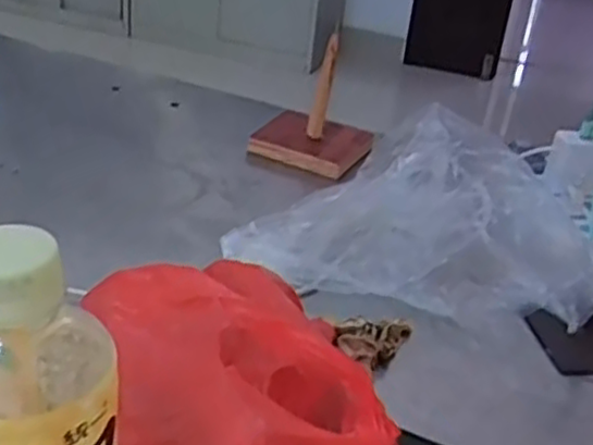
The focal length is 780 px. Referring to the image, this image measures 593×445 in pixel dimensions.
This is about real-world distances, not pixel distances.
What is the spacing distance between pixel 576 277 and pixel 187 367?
13.21 inches

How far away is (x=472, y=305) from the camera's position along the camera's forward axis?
0.585m

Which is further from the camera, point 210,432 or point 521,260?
point 521,260

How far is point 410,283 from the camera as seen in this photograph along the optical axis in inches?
22.80

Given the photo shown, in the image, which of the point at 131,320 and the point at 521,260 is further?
the point at 521,260

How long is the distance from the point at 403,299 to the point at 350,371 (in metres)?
0.222

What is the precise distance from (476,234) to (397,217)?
64 mm

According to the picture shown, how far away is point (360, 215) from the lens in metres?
0.633

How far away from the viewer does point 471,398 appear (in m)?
0.526

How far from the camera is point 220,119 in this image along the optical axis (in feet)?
2.924

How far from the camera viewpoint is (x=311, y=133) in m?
0.826

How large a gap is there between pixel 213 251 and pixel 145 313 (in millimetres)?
230

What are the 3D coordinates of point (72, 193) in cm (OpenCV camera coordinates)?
(-20.9, -2.7, 72.4)

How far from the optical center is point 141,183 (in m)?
0.744

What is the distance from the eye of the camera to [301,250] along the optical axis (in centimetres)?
60.8

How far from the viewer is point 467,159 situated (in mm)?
645

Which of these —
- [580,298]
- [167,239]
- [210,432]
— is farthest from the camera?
[167,239]

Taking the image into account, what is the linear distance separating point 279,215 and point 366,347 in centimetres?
15.4

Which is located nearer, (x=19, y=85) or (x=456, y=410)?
(x=456, y=410)

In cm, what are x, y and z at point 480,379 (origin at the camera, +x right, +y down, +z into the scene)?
(12.6, 10.8, 54.4)

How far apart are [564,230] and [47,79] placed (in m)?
0.614

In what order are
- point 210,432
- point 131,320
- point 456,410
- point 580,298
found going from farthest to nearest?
point 580,298, point 456,410, point 131,320, point 210,432

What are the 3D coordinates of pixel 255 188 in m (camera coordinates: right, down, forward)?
(-0.040, -0.032, 0.754)
